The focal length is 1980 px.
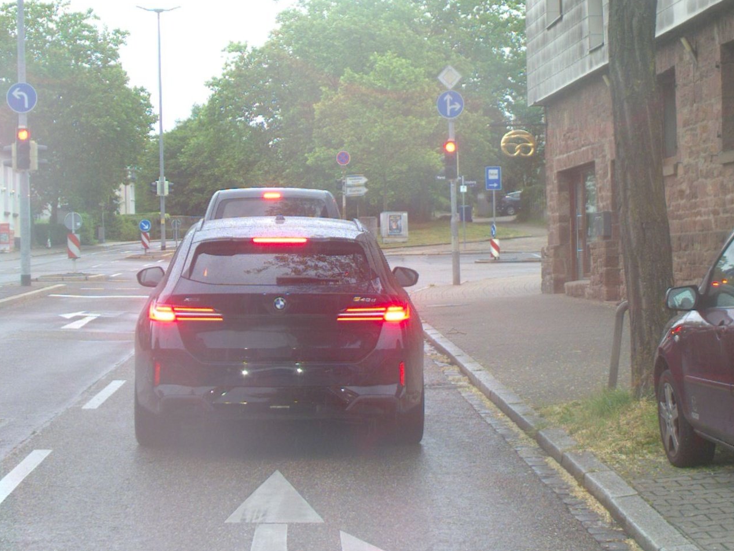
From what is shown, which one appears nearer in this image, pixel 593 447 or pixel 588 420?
pixel 593 447

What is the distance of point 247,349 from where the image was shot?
40.0 ft

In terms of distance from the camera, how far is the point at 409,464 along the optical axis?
12.2 meters

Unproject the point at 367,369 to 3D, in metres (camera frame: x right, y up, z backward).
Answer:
(0.00, -0.58, -12.18)

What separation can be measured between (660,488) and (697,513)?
0.80 m

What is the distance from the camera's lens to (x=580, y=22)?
1218 inches

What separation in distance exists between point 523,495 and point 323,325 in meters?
1.95

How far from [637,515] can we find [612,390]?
20.0 feet

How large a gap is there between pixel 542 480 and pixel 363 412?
1.26 m

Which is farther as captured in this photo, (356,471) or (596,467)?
(356,471)

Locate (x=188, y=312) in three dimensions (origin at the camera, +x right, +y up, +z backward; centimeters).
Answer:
(-110, -23, -1221)

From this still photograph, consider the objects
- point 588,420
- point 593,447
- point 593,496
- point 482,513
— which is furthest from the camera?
point 588,420

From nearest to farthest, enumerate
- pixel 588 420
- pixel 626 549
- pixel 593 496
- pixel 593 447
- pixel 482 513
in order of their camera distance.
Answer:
pixel 626 549 < pixel 482 513 < pixel 593 496 < pixel 593 447 < pixel 588 420

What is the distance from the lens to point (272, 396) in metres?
12.1

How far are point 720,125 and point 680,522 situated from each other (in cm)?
1436

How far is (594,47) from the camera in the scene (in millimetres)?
29717

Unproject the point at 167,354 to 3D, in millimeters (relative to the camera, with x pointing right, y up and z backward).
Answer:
(-1221, -482, -12085)

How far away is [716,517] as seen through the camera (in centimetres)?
884

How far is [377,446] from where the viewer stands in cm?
1230

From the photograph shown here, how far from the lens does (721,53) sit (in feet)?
75.8

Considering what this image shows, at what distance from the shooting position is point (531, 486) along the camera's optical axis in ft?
37.0

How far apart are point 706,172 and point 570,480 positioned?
13.1m

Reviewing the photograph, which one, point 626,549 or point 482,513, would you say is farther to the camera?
point 482,513
